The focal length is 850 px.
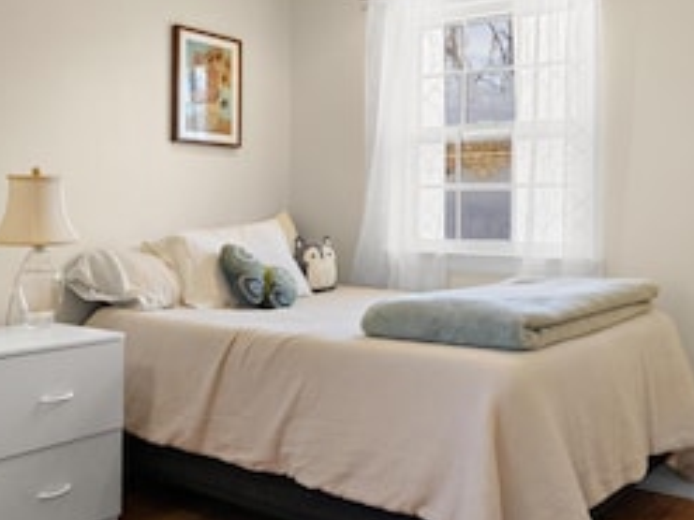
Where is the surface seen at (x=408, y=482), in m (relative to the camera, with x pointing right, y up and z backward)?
(0.16, -0.59, -2.37)

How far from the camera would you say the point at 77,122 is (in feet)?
11.2

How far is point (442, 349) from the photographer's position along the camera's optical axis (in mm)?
2431

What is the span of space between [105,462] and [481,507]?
134 cm

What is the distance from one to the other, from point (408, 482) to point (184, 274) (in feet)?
4.78

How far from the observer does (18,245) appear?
9.64 feet

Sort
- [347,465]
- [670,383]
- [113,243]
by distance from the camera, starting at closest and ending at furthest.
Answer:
[347,465]
[670,383]
[113,243]

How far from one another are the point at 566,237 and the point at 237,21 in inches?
75.4

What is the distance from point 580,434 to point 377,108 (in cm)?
208

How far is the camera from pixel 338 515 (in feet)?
8.51

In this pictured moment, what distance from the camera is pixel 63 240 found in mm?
2944

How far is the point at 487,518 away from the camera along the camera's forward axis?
2.16m

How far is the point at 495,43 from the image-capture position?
12.5 feet

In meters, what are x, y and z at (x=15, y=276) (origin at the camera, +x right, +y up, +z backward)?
(-1.25, -0.06, -3.20)

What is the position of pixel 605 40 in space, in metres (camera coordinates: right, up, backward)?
(1.06, 0.90, -3.46)

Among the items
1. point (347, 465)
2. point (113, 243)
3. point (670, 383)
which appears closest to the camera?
point (347, 465)

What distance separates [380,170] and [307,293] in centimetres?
73

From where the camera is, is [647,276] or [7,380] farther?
[647,276]

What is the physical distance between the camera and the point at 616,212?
348 cm

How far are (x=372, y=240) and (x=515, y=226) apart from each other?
0.73m

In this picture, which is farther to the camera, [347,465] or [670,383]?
[670,383]

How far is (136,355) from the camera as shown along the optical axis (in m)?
3.10
